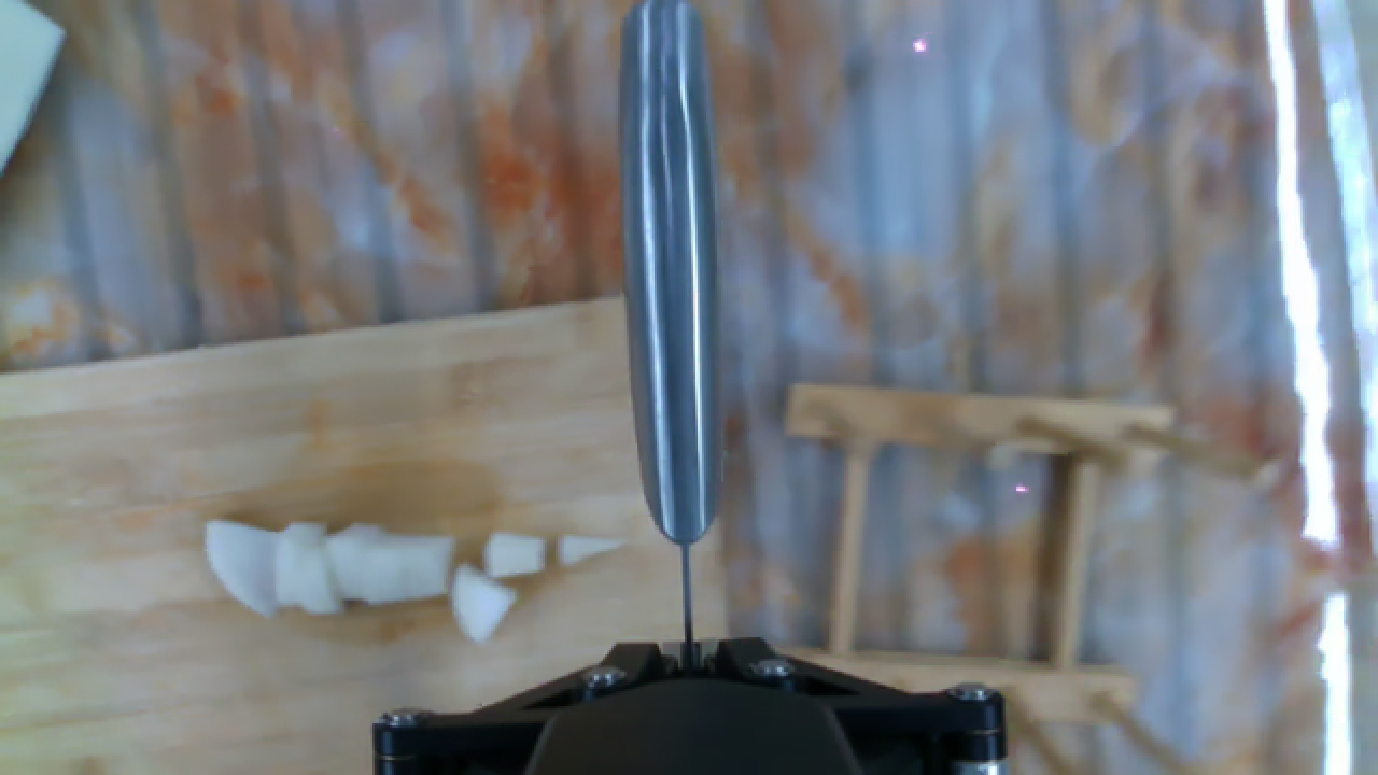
width of the white radish near (481, 599)? Round it. Write numbers in words. Answer: one inch
Find which of the grey handle near (668, 93) and the cutting board lies farther from the camera. Answer: the cutting board
Judging from the image, how far is the cutting board near (418, 427) from the white radish near (481, 599)? Round it. Write numbers in words. Answer: three inches
